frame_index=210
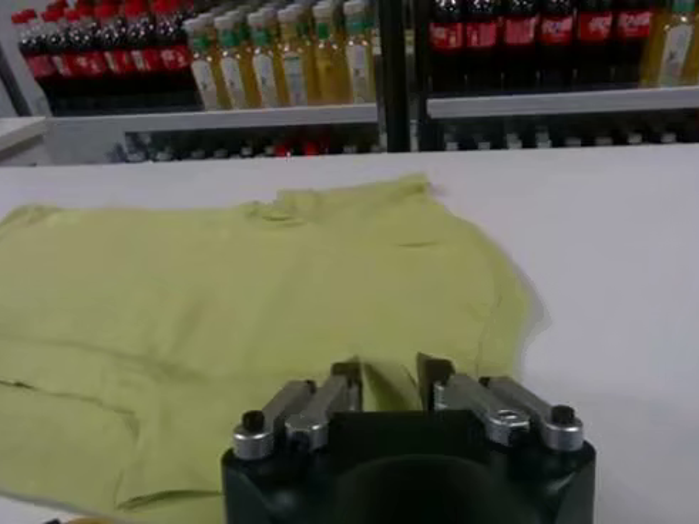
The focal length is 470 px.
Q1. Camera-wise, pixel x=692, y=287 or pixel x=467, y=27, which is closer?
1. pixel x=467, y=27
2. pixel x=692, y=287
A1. 2

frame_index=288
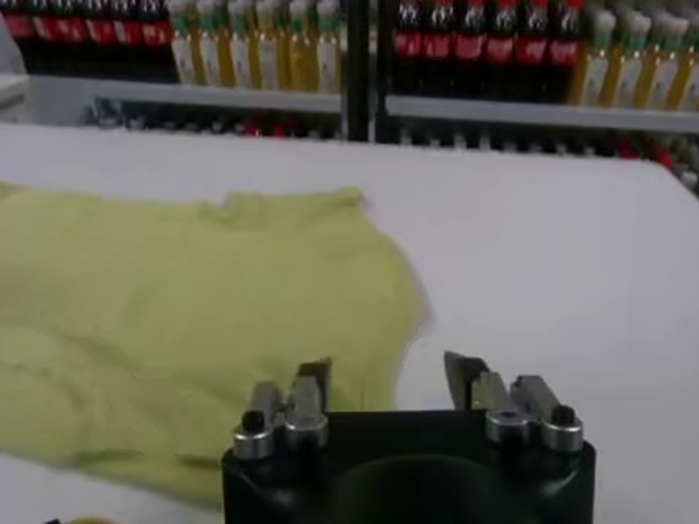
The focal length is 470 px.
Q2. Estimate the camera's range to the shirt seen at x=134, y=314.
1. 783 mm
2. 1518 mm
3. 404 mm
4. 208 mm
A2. 3

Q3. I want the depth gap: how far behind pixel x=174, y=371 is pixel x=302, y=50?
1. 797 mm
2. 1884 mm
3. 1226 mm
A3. 1

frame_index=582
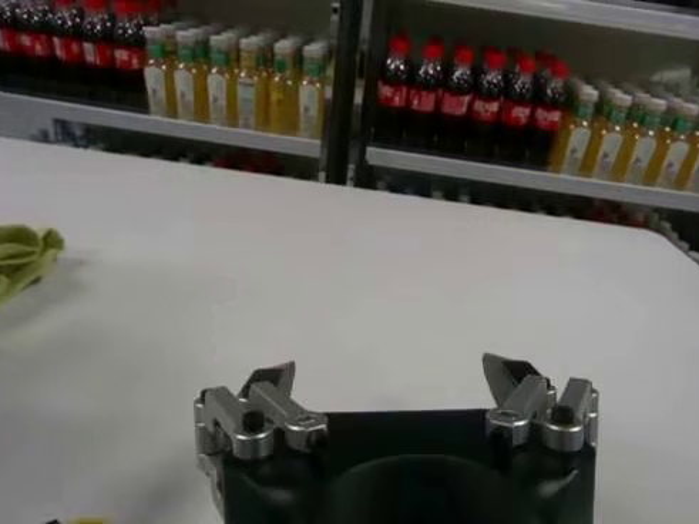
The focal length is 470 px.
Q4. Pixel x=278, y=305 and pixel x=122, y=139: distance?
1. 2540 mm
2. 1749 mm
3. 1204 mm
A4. 3

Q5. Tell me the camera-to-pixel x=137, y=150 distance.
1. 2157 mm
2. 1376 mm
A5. 2

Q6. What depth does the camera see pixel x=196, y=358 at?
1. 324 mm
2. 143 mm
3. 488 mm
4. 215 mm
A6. 1

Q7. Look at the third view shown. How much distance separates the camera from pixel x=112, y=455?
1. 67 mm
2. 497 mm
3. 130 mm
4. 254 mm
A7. 4

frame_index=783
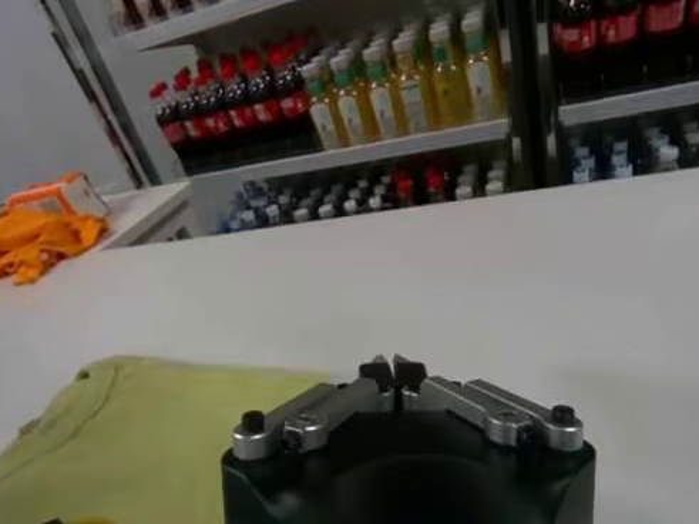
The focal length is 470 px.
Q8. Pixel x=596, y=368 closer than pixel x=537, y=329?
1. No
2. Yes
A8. 2

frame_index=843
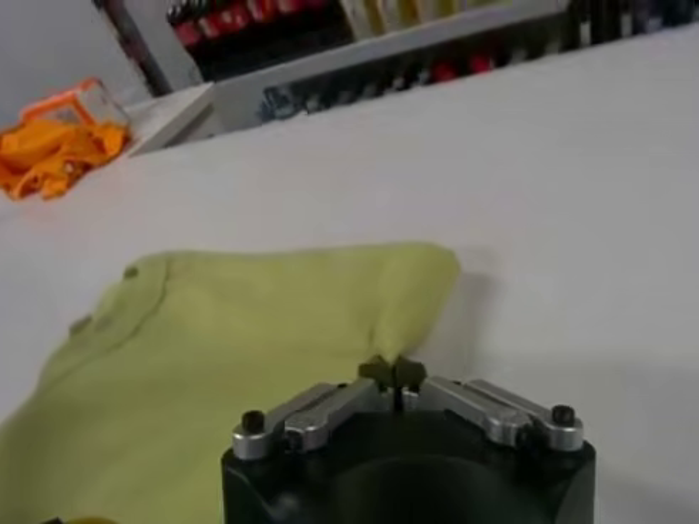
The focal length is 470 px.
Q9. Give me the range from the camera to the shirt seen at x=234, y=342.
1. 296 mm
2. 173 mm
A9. 1

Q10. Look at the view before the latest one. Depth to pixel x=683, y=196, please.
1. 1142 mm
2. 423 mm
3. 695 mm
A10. 2

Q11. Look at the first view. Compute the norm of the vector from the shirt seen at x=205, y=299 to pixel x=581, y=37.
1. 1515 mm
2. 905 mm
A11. 2

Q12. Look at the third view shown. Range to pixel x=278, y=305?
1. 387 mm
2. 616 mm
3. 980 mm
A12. 1

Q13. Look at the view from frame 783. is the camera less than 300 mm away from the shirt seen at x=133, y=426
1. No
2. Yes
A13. 1

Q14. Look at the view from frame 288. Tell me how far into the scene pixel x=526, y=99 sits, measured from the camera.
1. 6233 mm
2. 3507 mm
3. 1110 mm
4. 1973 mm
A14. 3

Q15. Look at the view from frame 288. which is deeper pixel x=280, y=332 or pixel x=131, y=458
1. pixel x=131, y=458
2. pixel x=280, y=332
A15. 2

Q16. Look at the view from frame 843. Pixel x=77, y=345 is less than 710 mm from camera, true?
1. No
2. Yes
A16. 2

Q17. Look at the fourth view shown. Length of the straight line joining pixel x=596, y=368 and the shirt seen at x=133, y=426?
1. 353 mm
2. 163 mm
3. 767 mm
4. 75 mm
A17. 1

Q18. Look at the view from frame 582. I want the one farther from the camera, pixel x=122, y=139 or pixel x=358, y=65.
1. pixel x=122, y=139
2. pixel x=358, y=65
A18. 1

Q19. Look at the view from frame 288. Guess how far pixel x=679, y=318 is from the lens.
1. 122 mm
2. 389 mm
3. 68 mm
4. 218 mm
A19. 2

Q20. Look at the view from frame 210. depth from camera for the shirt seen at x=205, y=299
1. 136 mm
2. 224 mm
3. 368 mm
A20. 3

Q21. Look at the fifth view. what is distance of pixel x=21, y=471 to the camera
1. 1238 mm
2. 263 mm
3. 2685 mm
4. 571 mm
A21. 2

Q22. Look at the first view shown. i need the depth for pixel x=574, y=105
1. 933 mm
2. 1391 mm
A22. 1

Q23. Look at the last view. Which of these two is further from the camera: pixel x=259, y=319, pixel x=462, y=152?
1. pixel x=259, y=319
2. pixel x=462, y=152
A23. 2

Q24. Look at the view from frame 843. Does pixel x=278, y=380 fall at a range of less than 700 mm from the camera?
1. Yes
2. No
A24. 1

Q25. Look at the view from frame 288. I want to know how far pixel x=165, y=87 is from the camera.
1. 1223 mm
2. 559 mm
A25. 1

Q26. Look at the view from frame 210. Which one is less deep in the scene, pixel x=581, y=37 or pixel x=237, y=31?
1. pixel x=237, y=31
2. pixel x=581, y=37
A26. 2

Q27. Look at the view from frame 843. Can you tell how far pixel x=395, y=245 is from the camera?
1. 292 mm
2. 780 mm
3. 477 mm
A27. 1

